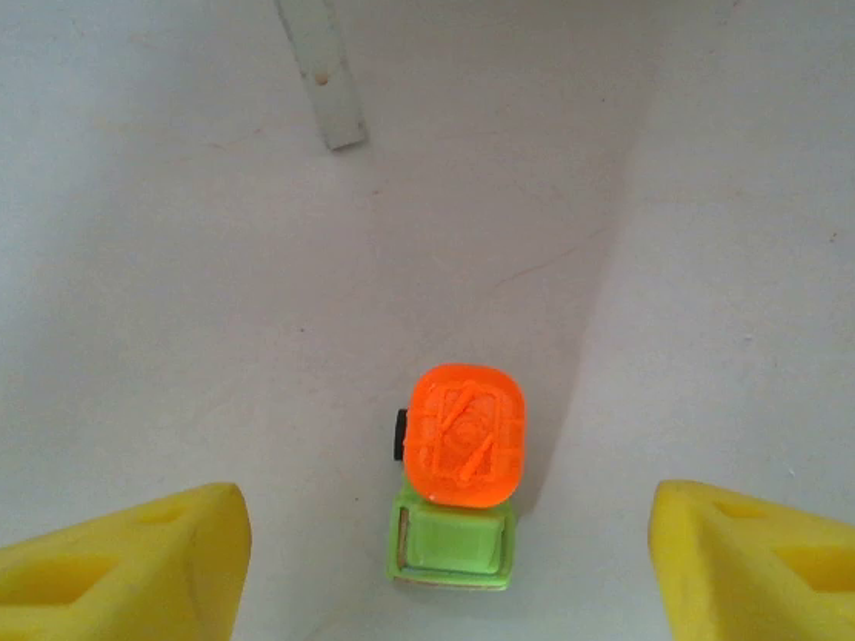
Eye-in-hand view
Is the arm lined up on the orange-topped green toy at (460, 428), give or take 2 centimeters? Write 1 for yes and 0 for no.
1
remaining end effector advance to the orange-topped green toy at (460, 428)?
3.0 centimeters.
